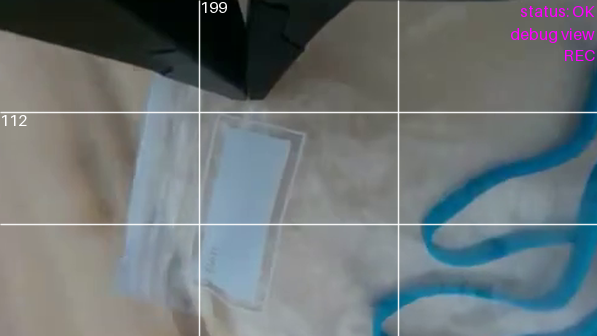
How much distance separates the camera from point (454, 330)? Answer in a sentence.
Its depth is about 10.1cm.
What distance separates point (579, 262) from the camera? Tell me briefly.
About 9.4cm.
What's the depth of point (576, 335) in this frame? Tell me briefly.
9.5cm.
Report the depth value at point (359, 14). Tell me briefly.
Around 10.1cm.
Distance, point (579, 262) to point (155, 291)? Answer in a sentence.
They're about 11.1cm apart.
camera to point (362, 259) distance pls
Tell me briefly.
About 10.4cm.
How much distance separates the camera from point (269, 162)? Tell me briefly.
Close to 10.8cm.
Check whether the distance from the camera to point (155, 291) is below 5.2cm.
no
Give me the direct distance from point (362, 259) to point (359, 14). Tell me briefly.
Just about 6.3cm.
